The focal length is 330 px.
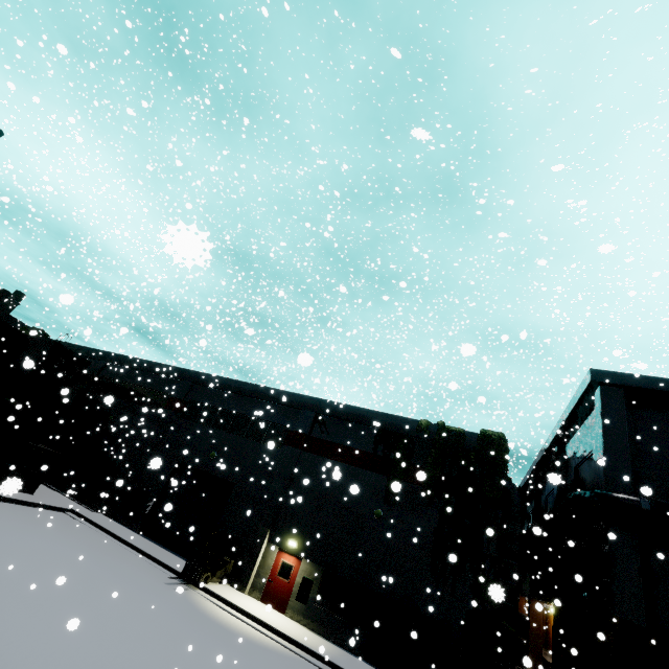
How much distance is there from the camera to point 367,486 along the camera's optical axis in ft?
59.9

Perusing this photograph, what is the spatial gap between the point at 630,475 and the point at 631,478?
0.43 ft

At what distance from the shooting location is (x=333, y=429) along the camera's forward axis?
818 inches

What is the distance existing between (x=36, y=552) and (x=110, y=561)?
312 cm

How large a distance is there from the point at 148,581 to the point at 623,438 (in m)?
22.5

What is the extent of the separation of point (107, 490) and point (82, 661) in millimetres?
18506

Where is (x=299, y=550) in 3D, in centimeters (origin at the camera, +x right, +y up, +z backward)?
(-183, -1126, -1745)

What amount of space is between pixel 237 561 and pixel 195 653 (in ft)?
27.9

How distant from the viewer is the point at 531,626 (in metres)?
27.3

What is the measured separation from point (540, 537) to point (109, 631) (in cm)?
2547

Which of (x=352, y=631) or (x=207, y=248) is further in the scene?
(x=352, y=631)

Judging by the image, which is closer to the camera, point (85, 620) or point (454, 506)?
point (85, 620)

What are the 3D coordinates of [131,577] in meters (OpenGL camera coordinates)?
(-8.46, -10.12, -13.92)

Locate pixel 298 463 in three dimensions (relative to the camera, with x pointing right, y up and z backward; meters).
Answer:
(-2.17, -7.78, -20.16)

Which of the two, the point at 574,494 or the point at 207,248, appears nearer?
the point at 207,248

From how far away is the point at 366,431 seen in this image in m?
20.1

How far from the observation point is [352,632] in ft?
49.0

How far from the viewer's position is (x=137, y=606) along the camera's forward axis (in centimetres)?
1152

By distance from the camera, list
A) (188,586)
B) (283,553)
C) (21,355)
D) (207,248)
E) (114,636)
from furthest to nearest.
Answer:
(21,355), (283,553), (188,586), (114,636), (207,248)

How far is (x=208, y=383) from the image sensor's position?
2569 cm

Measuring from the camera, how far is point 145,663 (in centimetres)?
858

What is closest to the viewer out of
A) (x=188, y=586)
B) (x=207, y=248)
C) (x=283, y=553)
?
(x=207, y=248)

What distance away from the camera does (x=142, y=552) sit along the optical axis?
17.3 m
